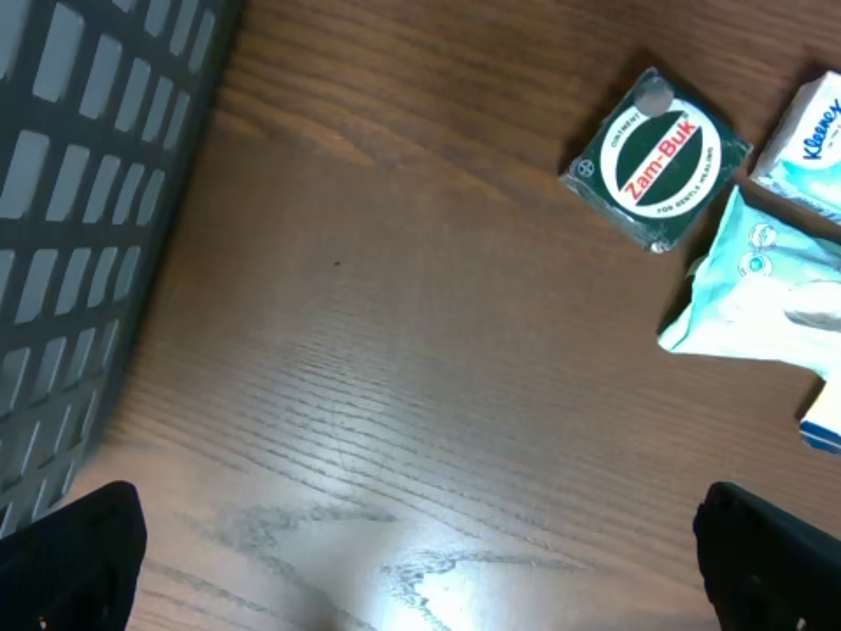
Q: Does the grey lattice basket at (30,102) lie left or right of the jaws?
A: left
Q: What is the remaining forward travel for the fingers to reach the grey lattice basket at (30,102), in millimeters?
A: 94 mm
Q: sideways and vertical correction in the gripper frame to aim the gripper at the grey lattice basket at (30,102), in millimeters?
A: 105 mm to the left and 57 mm up
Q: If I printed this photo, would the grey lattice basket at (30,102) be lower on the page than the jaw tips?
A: no
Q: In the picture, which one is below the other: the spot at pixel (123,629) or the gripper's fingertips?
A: the spot at pixel (123,629)
